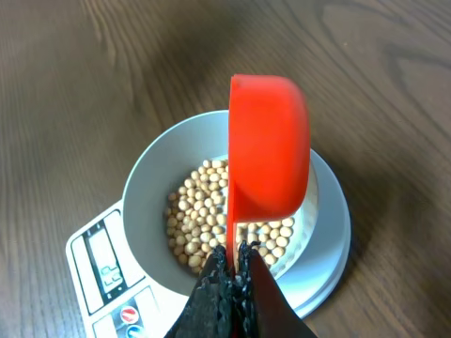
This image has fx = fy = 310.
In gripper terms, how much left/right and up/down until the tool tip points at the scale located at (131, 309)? left 71 mm and down 119 mm
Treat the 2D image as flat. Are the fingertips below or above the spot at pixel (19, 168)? below
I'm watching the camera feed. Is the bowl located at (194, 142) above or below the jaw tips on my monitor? above
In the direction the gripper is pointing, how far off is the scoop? 32 mm
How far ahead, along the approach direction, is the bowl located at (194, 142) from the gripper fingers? 137 mm
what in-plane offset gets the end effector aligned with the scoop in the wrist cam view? right 15 mm and up 40 mm
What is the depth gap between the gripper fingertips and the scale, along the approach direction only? 89 mm
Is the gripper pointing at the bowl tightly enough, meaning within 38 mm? yep
